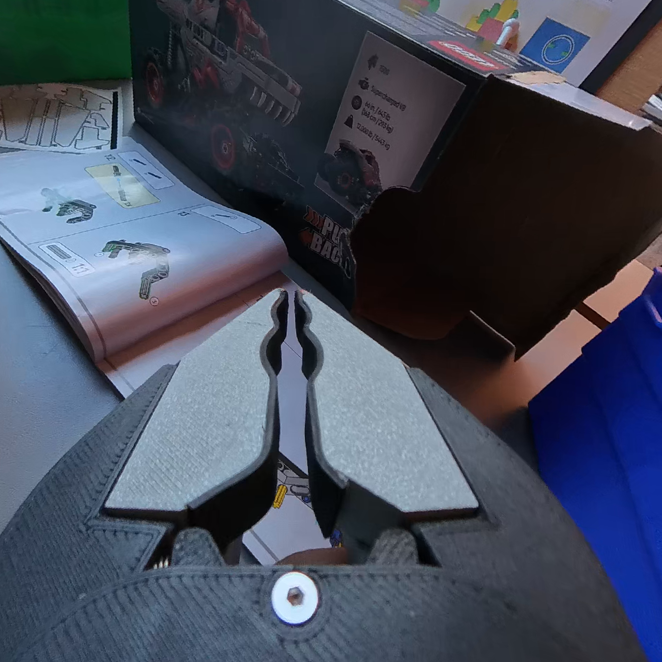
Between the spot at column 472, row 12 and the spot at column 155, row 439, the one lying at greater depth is the spot at column 472, row 12.
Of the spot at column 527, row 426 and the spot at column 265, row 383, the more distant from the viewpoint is the spot at column 527, row 426.
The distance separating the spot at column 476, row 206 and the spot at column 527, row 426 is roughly 0.135 m.
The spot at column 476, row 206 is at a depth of 0.237 m.
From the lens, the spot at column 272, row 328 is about 0.109 m away.
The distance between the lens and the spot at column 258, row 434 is 0.076 m.
